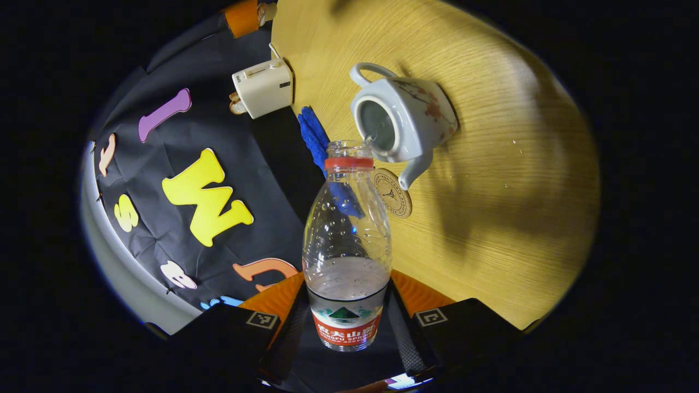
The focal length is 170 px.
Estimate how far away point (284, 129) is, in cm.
56.4
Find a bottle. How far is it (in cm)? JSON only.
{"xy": [348, 232], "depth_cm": 9.1}
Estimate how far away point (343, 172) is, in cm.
9.5
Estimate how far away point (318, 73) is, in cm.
26.4
